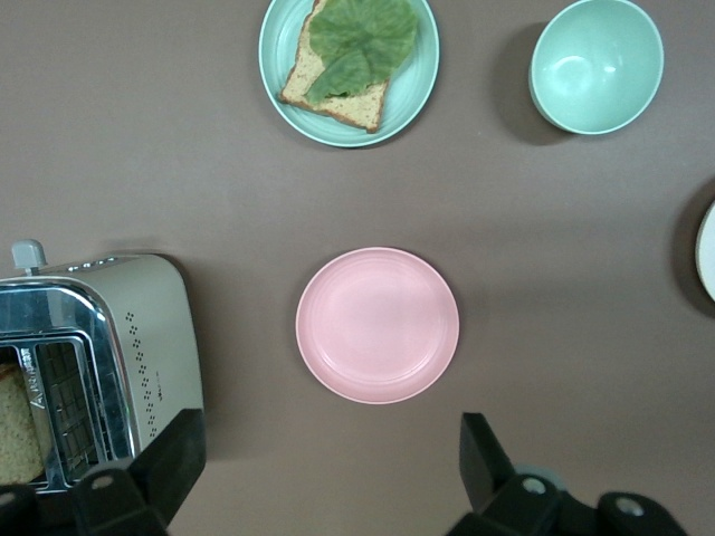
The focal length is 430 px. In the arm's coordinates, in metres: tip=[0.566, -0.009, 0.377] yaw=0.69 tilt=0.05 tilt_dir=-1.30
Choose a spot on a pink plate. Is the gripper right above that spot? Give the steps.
Pink plate: pixel (378, 317)
Spot straight below the gripper: (359, 282)
Offset right in the image: about 0.022 m
Offset up in the image: about -0.045 m
Image right, in the arm's axes = (cos(yaw), sin(yaw)) = (cos(0.69), sin(0.69)) = (0.771, 0.637)
Image up, in the arm's axes = (-sin(yaw), cos(yaw)) = (-0.637, 0.771)
Move = offset right * image right + offset up * image up = 0.022 * (0.771, 0.637) + (-0.045) * (-0.637, 0.771) = (0.046, -0.021) m
New position = tip + move = (0.566, -0.009) + (0.046, -0.021) = (0.612, -0.030) m
Distance to move = sqrt(0.046^2 + (-0.021)^2) = 0.051 m
Lined up (within 0.02 m)? 0.051 >= 0.02, so no
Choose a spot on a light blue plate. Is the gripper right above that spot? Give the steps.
Light blue plate: pixel (413, 83)
Spot straight below the gripper: (359, 282)
Offset right in the image: about 0.067 m
Offset up in the image: about 0.231 m
Image right, in the arm's axes = (cos(yaw), sin(yaw)) = (cos(0.69), sin(0.69)) = (0.771, 0.637)
Image up, in the arm's axes = (-sin(yaw), cos(yaw)) = (-0.637, 0.771)
Move = offset right * image right + offset up * image up = 0.067 * (0.771, 0.637) + 0.231 * (-0.637, 0.771) = (-0.095, 0.221) m
New position = tip + move = (0.566, -0.009) + (-0.095, 0.221) = (0.471, 0.212) m
Distance to move = sqrt((-0.095)^2 + 0.221^2) = 0.241 m
Lined up (within 0.02 m)? 0.241 >= 0.02, so no
